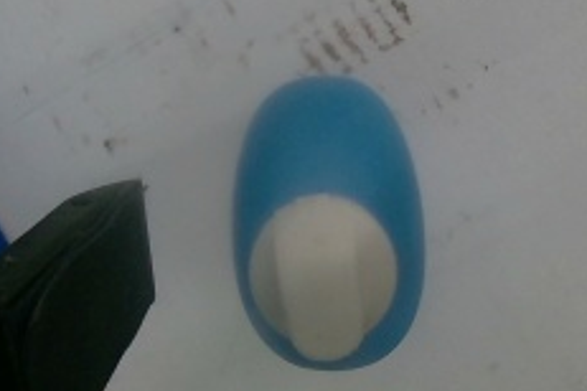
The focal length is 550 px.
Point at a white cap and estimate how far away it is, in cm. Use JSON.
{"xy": [321, 267], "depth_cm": 11.6}
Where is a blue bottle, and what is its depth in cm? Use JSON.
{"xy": [329, 232], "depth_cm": 11.9}
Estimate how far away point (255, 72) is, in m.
0.308
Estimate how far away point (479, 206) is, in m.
0.308
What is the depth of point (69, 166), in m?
0.314
